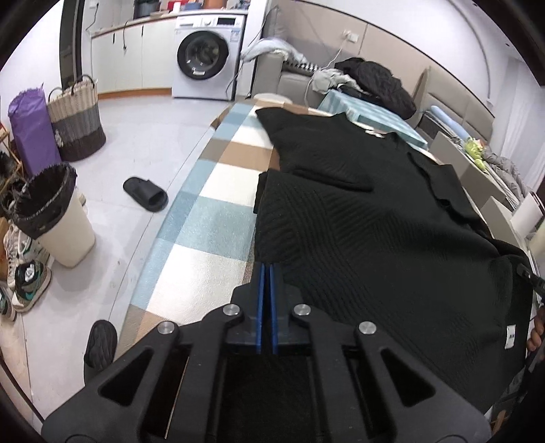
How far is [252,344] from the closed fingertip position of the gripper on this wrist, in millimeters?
65

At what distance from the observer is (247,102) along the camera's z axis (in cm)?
52.3

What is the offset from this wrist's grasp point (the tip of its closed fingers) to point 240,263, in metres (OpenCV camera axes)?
(-0.024, 0.011, 0.065)

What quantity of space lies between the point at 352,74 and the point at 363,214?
202.2 centimetres

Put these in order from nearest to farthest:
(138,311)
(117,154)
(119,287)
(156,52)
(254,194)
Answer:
1. (138,311)
2. (254,194)
3. (119,287)
4. (117,154)
5. (156,52)

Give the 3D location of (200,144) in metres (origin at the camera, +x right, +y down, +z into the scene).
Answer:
(-0.449, -0.478, 1.336)

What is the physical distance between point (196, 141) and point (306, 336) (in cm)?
149.9

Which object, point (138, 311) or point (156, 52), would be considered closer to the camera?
point (138, 311)

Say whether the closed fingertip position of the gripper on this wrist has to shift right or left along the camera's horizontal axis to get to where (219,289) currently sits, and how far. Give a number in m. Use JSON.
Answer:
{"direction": "left", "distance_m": 0.041}

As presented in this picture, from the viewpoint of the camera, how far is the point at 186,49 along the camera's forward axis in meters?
1.551

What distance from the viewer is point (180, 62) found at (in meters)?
1.622

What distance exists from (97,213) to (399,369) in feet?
3.814

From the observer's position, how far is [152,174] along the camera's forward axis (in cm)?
105.5

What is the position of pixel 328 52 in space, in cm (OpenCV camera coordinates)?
(76.9, -201.0, 195.0)

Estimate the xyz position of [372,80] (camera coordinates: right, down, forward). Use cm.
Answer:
(105.7, -133.6, 158.8)

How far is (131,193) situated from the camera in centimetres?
90.2

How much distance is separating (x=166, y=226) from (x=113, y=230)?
0.807 m

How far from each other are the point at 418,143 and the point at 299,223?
1488 millimetres

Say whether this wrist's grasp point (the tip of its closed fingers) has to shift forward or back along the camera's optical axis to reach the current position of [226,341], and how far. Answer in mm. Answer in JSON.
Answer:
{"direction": "back", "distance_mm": 63}

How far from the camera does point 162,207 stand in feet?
2.969

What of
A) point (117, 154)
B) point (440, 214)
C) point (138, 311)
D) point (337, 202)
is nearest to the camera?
point (138, 311)

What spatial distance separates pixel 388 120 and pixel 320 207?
4.763 feet

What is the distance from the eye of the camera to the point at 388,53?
6.408 ft

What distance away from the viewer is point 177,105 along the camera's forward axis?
1814mm

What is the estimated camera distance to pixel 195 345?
60 millimetres

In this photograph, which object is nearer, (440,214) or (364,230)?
(364,230)

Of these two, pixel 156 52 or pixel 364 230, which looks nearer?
pixel 364 230
